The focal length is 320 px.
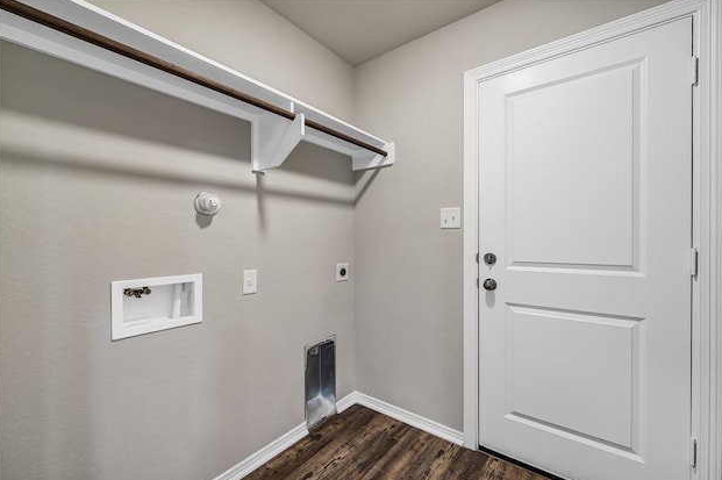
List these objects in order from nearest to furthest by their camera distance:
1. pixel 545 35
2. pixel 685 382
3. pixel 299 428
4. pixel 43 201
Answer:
1. pixel 43 201
2. pixel 685 382
3. pixel 545 35
4. pixel 299 428

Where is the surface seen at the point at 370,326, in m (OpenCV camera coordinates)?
(0.06, 0.58, 2.11)

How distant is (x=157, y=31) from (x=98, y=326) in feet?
3.66

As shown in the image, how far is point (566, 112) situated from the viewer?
143 cm

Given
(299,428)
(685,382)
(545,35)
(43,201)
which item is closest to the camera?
(43,201)

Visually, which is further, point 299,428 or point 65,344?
point 299,428

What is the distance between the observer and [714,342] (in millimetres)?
1132

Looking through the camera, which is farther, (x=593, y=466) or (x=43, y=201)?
(x=593, y=466)

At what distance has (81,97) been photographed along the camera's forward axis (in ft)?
3.50

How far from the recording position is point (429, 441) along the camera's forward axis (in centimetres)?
175

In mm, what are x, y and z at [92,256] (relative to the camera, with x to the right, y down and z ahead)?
(-909, 56, 1088)

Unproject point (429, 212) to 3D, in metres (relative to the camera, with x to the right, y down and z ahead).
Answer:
(0.40, -0.16, 1.85)

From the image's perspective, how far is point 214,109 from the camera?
1.41 metres

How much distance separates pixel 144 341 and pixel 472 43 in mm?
2070

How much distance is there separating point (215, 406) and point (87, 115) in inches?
48.7

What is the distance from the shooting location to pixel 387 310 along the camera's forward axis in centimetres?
203

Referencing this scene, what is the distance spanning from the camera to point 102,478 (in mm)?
1112

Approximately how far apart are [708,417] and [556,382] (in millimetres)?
486

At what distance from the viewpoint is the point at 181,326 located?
1.31m

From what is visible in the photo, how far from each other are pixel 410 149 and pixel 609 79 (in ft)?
3.15

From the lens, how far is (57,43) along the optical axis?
39.2 inches

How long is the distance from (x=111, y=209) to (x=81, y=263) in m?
0.20

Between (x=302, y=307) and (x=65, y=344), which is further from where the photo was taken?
(x=302, y=307)
